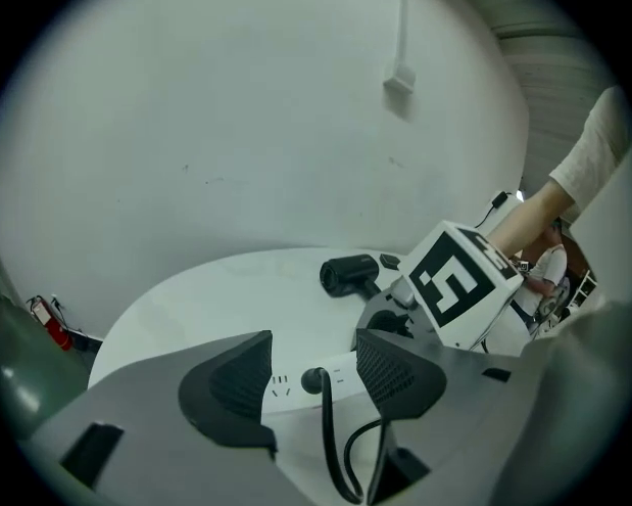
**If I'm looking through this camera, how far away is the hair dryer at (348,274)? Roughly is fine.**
29 cm

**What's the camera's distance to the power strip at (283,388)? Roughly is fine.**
13 cm

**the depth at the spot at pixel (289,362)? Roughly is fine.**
18 cm

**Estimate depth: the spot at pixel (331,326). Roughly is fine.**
25 cm

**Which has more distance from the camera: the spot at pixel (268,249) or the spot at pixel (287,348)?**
The spot at pixel (268,249)

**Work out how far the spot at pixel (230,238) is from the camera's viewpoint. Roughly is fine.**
41 cm

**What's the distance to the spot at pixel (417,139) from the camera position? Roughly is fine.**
39 cm

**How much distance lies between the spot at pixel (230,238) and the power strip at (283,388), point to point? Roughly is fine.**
39 cm

